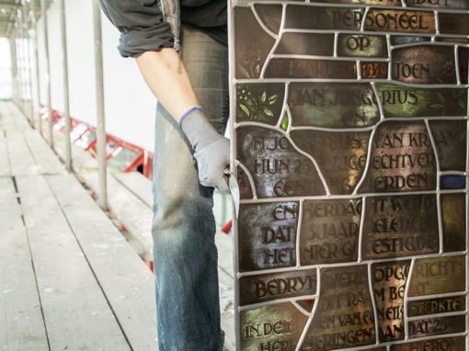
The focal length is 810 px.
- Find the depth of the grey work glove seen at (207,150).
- 183.6 cm.
